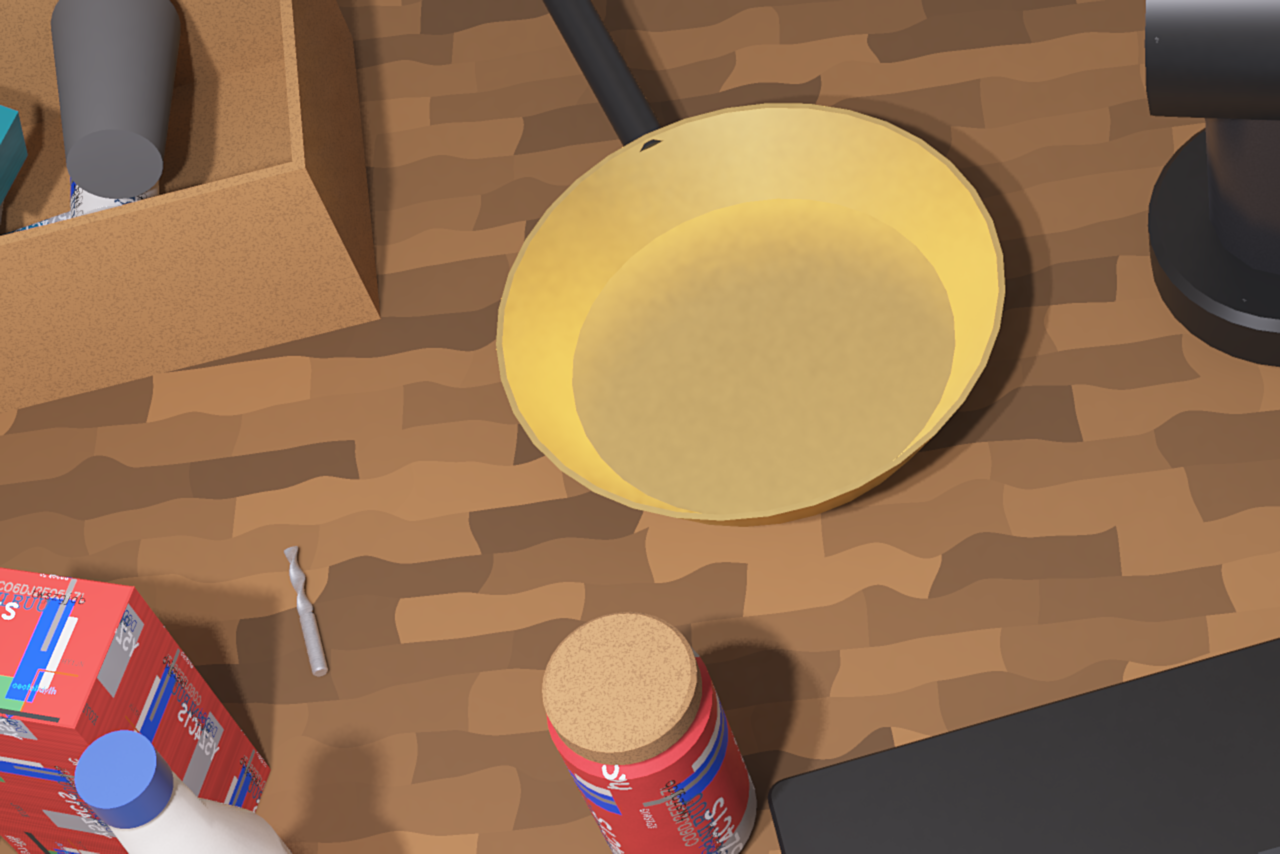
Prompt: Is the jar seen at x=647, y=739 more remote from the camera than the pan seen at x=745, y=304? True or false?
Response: False.

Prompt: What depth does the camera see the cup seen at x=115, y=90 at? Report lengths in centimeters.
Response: 125.3 cm.

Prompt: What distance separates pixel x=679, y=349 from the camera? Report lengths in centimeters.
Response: 121.3 cm.

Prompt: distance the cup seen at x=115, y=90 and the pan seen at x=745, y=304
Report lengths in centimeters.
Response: 33.3 cm.

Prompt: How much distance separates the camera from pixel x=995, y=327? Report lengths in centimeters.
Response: 113.0 cm.

